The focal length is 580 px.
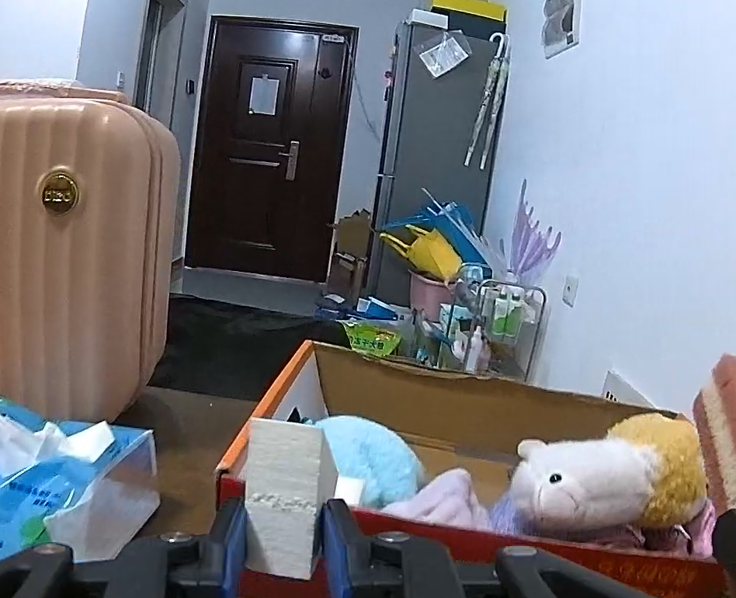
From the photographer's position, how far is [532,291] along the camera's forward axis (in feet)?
6.341

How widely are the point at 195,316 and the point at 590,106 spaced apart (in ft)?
4.614

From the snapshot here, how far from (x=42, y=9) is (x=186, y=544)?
9.282ft

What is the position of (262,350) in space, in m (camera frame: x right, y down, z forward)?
(-0.210, 0.103, 1.148)

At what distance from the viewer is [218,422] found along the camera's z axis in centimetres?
44.3

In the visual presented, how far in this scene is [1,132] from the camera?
298 millimetres

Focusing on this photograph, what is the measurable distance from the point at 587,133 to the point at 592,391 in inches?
32.62

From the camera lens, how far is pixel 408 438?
46.1 cm

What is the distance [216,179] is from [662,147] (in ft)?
12.290

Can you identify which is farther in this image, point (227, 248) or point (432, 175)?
point (227, 248)

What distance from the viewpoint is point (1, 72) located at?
215.0cm

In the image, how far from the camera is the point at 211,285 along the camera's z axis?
169.84 inches

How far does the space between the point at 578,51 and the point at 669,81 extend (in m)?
0.687

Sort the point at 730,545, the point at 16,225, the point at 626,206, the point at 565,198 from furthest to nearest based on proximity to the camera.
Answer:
the point at 565,198
the point at 626,206
the point at 16,225
the point at 730,545

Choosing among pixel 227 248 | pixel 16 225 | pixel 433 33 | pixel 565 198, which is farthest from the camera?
pixel 227 248

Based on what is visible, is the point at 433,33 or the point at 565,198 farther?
the point at 433,33

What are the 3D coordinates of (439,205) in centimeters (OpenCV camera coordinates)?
(34.3, -44.8, 274.5)

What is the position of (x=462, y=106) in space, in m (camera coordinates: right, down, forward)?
(0.490, -0.973, 2.797)

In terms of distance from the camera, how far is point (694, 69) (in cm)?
113.2

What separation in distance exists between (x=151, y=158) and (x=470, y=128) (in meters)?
2.670

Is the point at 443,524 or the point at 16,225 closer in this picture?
the point at 443,524

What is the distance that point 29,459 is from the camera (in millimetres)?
242

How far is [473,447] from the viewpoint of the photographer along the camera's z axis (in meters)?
0.458
